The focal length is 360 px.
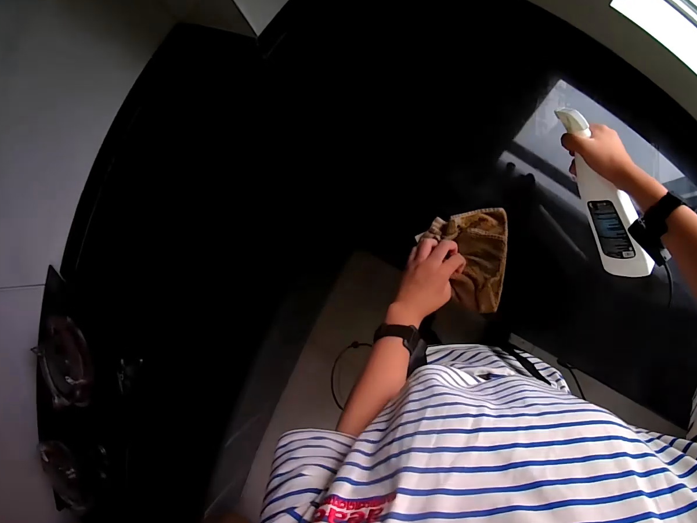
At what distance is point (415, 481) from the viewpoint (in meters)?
0.197

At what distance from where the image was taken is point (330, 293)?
1258 millimetres

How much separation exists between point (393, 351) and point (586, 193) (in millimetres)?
352

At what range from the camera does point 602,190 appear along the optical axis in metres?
0.384

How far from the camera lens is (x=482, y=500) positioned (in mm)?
169

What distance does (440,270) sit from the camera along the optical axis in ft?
1.749

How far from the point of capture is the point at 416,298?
521mm

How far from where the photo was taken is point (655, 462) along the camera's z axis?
148mm

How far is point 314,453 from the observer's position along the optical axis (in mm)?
293

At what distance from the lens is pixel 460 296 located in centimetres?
56.8

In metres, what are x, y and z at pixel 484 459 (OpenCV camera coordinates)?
(0.088, 0.135, 0.202)

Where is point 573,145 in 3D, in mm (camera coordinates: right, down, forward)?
(282, -160, 380)

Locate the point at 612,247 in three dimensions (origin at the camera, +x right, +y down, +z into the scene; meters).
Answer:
(0.380, -0.030, 0.417)

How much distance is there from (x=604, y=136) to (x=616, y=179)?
0.190 ft
